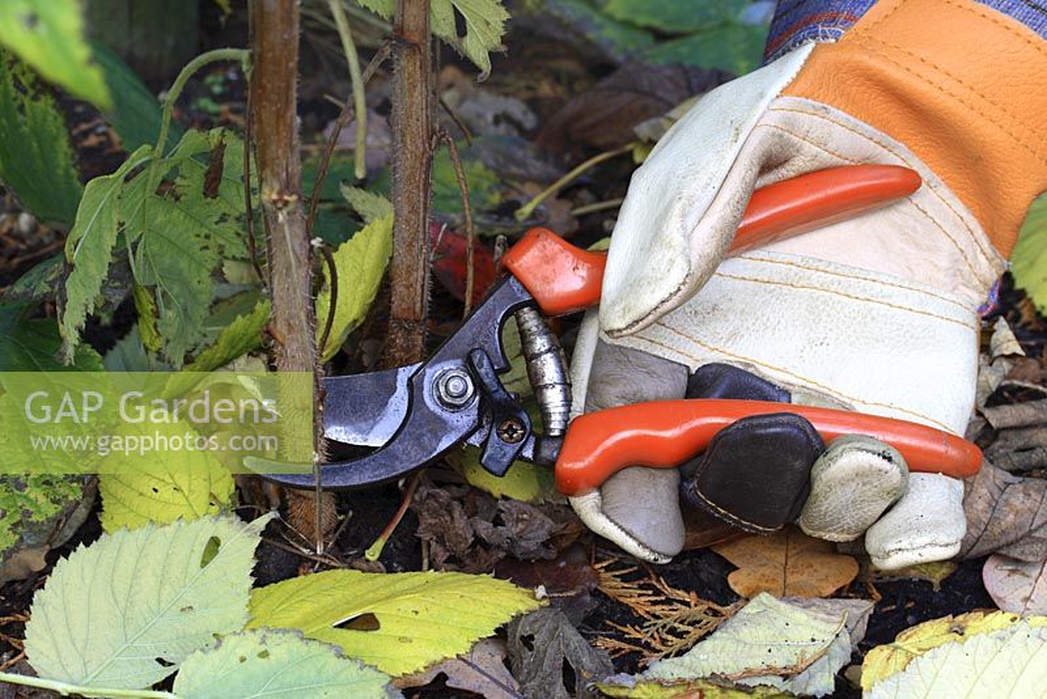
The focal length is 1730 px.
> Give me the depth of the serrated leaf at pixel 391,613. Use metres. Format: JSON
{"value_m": 0.481}
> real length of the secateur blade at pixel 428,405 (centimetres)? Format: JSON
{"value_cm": 9.0}
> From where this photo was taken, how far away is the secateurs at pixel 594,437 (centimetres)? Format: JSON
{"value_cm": 50.9}
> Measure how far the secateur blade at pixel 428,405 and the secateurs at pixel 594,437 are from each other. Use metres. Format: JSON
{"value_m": 0.050}
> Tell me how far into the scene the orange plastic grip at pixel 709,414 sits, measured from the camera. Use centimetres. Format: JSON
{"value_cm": 50.9}
